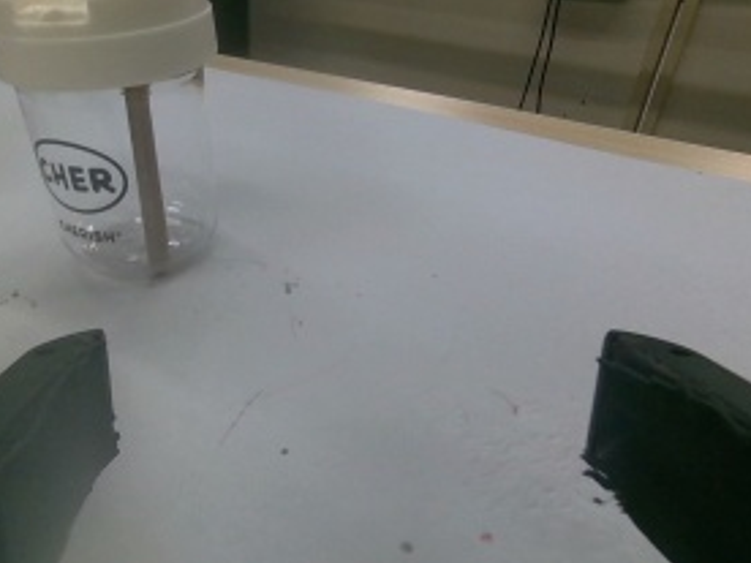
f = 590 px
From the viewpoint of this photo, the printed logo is 22.0 centimetres away.
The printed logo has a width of 3.5 centimetres.
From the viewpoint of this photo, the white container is 18.9 centimetres away.
